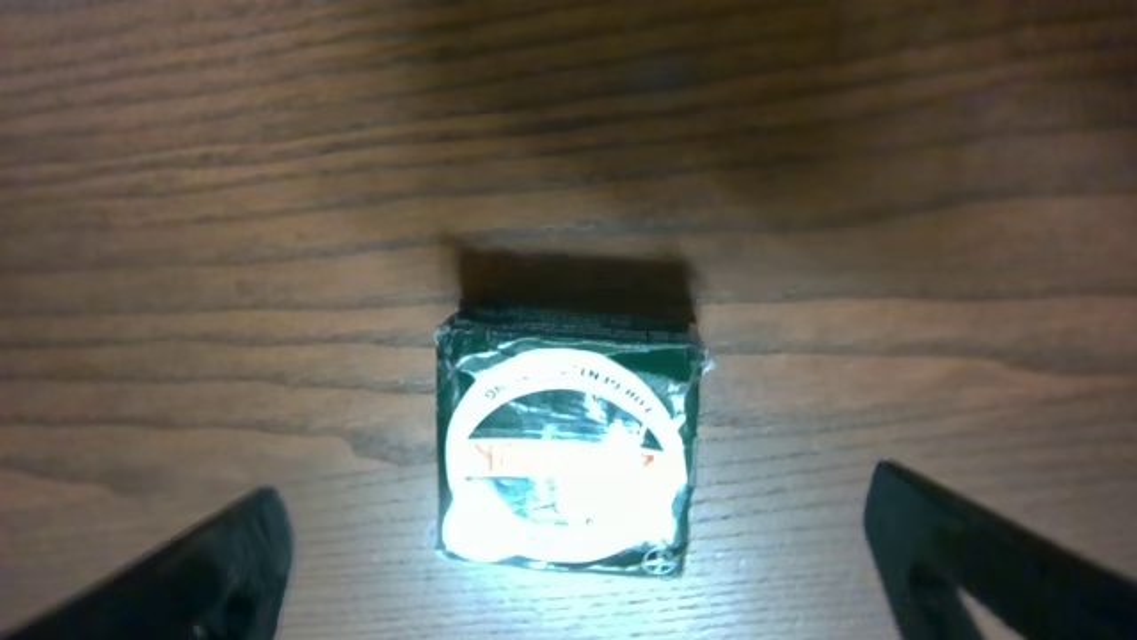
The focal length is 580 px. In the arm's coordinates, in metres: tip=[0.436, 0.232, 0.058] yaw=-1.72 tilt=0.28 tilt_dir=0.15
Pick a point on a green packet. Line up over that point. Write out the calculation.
Green packet: at (565, 384)
Going straight down, the gripper lands at: (577, 439)
Error right in the image ≈ -0.003 m
Error up in the image ≈ 0.013 m
Image right, in the arm's axes = (cos(yaw), sin(yaw)) = (cos(-1.72), sin(-1.72)) = (-0.149, -0.989)
Image up, in the arm's axes = (-sin(yaw), cos(yaw)) = (0.989, -0.149)
Move = error right * image right + error up * image up = -0.003 * (-0.149, -0.989) + 0.013 * (0.989, -0.149) = (0.013, 0.001) m
Goal = tip + move = (0.436, 0.232) + (0.013, 0.001) = (0.449, 0.233) m
Length of the move = sqrt(0.013^2 + 0.001^2) = 0.013 m
Already lined up (within 0.02 m)? 0.013 < 0.02, so yes
